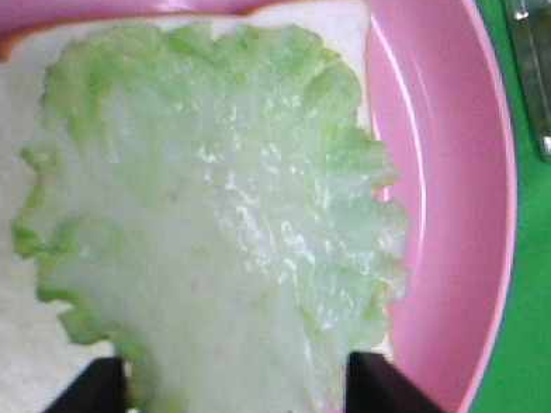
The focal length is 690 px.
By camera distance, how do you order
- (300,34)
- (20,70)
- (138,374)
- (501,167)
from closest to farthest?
(138,374) → (20,70) → (300,34) → (501,167)

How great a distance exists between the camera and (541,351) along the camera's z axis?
275mm

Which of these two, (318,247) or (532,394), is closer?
(318,247)

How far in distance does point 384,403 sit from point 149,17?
10.7 cm

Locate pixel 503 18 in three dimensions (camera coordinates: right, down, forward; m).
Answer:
(0.080, -0.066, 0.254)

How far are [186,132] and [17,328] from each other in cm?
5.8

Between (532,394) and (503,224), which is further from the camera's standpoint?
(532,394)

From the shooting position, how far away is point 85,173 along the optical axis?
134mm

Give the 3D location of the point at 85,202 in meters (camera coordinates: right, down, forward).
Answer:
(-0.036, -0.001, 0.130)

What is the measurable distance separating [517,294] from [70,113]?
0.624 ft

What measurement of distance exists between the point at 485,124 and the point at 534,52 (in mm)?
60

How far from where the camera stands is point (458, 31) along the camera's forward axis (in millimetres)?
203

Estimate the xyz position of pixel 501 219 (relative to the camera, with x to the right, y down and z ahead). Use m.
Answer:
(0.068, 0.004, 0.216)

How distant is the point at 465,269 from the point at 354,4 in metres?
0.09

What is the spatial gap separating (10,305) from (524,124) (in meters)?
0.20

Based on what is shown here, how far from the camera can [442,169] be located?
0.22 meters

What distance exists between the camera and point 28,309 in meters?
0.15

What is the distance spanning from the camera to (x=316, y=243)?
18.0cm

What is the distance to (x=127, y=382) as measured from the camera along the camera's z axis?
0.12 m

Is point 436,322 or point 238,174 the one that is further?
point 436,322

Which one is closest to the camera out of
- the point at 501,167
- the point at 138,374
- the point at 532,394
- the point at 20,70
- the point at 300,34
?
the point at 138,374

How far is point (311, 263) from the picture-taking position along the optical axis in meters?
0.18

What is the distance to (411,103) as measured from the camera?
21.3 centimetres
